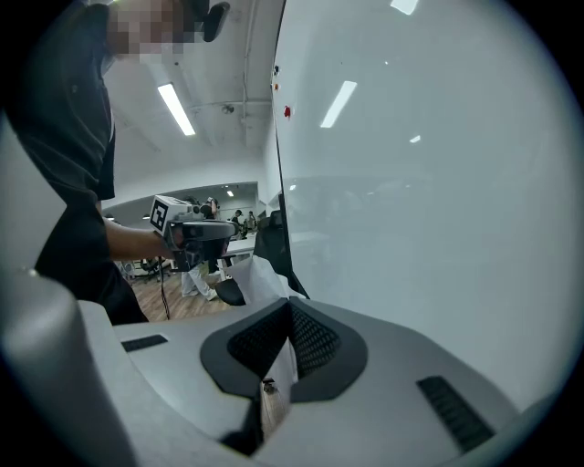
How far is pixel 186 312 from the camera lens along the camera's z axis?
4.790ft

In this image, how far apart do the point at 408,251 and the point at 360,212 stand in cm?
6.0

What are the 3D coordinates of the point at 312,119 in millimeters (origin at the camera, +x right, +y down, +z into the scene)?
(33, -182, 184)

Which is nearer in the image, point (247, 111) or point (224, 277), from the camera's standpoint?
point (224, 277)

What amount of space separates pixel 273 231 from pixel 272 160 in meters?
1.609

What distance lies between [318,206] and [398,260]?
0.159 metres

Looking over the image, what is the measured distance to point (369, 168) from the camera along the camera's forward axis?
0.346 feet

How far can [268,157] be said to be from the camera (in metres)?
2.584

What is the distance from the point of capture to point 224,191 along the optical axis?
3.627 meters

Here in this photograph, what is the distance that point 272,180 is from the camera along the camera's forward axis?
8.341 ft

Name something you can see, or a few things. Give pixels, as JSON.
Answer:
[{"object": "people", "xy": [239, 220]}]

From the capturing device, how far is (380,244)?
0.355ft

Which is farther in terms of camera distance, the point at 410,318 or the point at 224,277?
the point at 224,277

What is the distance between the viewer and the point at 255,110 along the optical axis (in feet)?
6.293

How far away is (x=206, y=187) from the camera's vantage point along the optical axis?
3.116 meters

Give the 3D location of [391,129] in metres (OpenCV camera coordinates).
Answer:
(0.071, -0.075, 0.072)

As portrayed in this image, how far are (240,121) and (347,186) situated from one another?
3144 millimetres

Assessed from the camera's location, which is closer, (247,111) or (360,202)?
(360,202)
